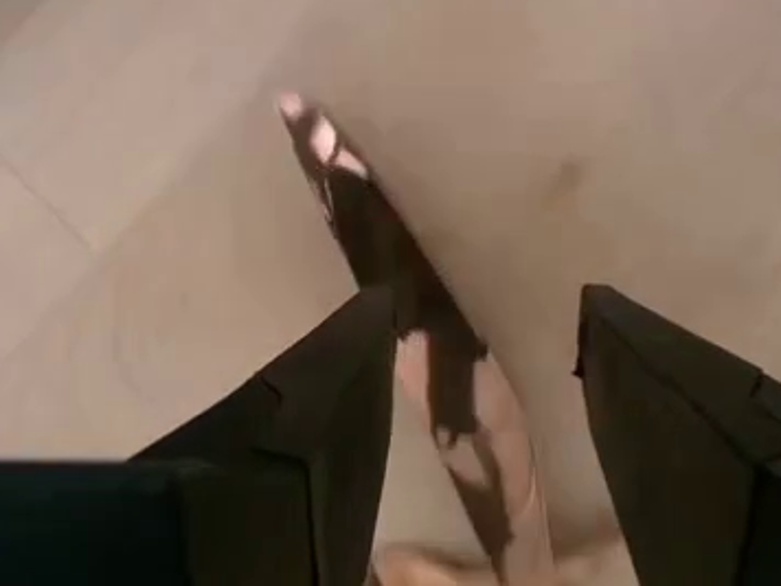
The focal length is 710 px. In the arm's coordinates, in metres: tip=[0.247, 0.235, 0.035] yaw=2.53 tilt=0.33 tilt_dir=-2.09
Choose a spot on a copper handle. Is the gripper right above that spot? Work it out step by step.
Copper handle: pixel (444, 376)
Spot straight below the gripper: (482, 288)
Error right in the picture ~ -0.008 m
Error up in the picture ~ -0.019 m
Picture right, in the arm's axes = (cos(yaw), sin(yaw)) = (cos(2.53), sin(2.53)) = (-0.819, 0.574)
Picture up, in the arm's axes = (-sin(yaw), cos(yaw)) = (-0.574, -0.819)
Move = error right * picture right + error up * picture up = -0.008 * (-0.819, 0.574) + (-0.019) * (-0.574, -0.819) = (0.017, 0.011) m
Target = tip + move = (0.247, 0.235) + (0.017, 0.011) = (0.264, 0.246) m
Length of the move = sqrt(0.017**2 + 0.011**2) = 0.02025 m
Lined up (within 0.02 m)? 0.02025 >= 0.02, so no
